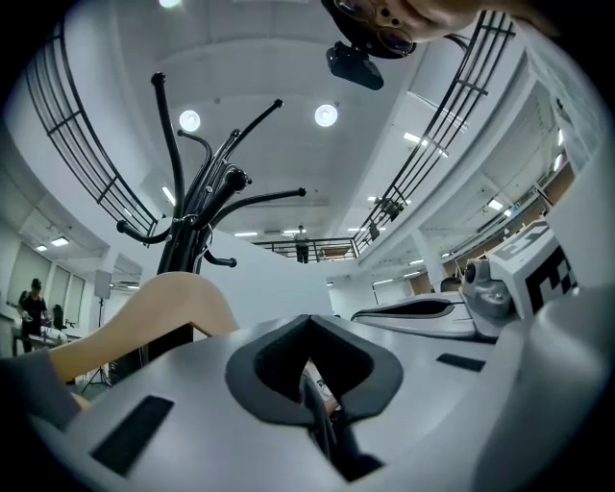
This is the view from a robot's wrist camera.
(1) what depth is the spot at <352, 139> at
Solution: About 326.7 cm.
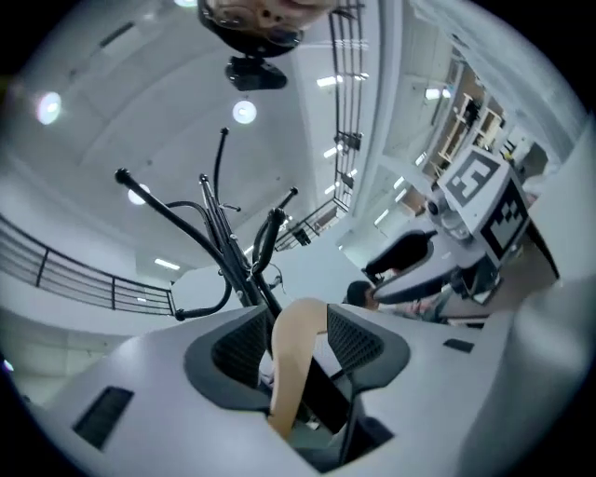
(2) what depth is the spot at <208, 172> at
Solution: About 326.1 cm.
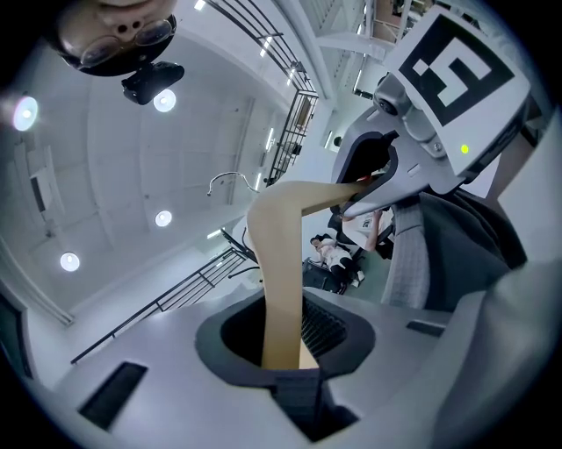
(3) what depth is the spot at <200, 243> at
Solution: About 461.8 cm.
